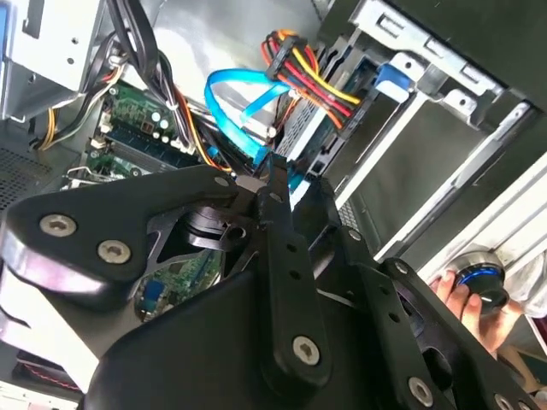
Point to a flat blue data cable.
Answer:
(217, 108)

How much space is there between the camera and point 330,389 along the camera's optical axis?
0.065 meters

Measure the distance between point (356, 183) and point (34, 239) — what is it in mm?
169

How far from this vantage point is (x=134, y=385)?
0.051 metres

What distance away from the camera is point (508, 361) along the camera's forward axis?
1.844 m

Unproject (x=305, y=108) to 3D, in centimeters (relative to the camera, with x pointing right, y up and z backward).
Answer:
(2.3, 6.4, -22.9)

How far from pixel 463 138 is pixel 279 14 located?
18.4 centimetres

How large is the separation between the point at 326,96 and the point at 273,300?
12.8 centimetres

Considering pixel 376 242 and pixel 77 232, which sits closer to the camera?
pixel 77 232

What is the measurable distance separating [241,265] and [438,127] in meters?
0.207

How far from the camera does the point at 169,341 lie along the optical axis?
0.060 metres

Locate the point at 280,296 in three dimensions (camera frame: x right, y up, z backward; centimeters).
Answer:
(0.2, -2.0, -7.3)

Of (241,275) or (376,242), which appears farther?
(376,242)

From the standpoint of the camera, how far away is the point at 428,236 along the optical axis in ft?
0.652

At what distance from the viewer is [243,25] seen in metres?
0.295

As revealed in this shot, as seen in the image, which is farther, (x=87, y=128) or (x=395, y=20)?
(x=87, y=128)

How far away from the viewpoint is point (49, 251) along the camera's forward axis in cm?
6.1

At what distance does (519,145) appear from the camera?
0.167m
